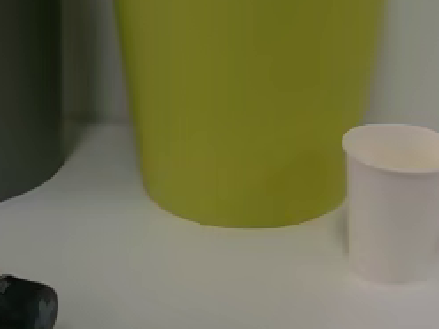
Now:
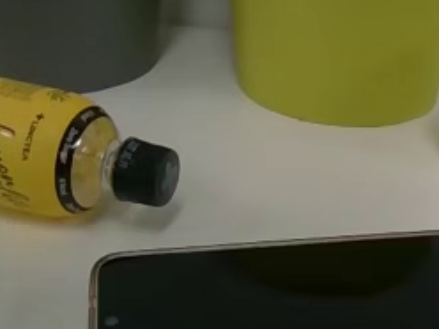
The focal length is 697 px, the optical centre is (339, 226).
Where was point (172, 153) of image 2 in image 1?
[47, 289]
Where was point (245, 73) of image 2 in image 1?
[147, 178]
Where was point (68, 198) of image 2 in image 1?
out of view
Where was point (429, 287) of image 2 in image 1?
out of view
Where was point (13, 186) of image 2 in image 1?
out of view
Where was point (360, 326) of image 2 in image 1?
out of view
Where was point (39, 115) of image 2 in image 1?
out of view
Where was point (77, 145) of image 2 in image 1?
out of view
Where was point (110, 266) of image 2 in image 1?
out of view
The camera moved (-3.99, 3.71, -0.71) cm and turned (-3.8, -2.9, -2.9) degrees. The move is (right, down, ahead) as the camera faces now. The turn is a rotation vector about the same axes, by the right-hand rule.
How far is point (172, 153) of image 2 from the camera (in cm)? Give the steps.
Same point in image 1: (47, 289)
Lens distortion: small
Corrected for the turn = (47, 289) rotated by (3.8, 2.9, 2.9) degrees = (87, 228)
Parallax in x = 87 - 172 = -85 px
Pixels from centre = 87 - 339 = -252 px
Depth = (focal length * move right - pixels from centre * move ahead) / parallax = (697 * (-3.99) - (-252) * (-0.71)) / (-85) = (-2781.03 - 178.92) / (-85) = -2959.95 / (-85) = 34.8 cm
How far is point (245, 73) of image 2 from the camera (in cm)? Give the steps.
Same point in image 1: (147, 178)
Lens distortion: small
Corrected for the turn = (147, 178) rotated by (3.8, 2.9, 2.9) degrees = (187, 123)
Parallax in x = 187 - 245 = -58 px
Pixels from centre = 187 - 339 = -152 px
Depth = (focal length * move right - pixels from centre * move ahead) / parallax = (697 * (-3.99) - (-152) * (-0.71)) / (-58) = (-2781.03 - 107.92) / (-58) = -2888.95 / (-58) = 49.8 cm
